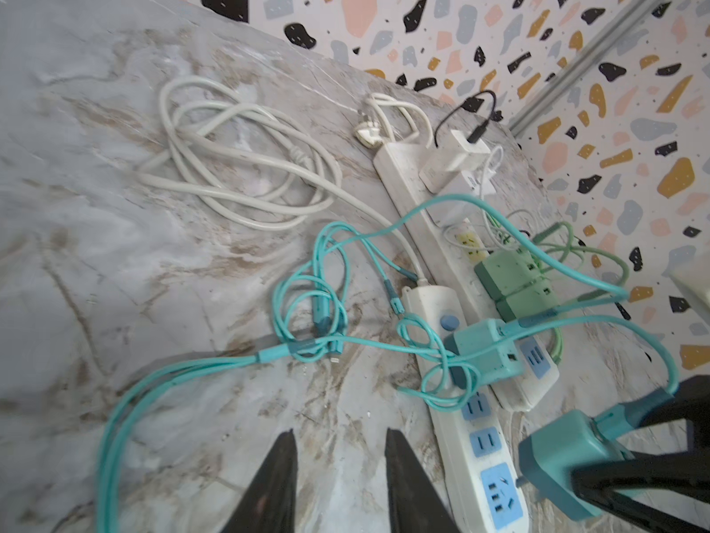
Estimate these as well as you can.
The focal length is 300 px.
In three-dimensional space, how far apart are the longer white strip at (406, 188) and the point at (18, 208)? ~31.1 centimeters
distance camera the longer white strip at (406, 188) ~34.0 centimeters
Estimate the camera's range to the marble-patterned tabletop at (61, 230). ~17.4 centimeters
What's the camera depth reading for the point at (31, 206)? ~17.2 centimeters
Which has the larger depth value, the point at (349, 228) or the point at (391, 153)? the point at (391, 153)
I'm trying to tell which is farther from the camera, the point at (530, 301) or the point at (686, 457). the point at (530, 301)
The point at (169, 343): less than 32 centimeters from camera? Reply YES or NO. YES
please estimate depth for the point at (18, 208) ~16.8 centimeters
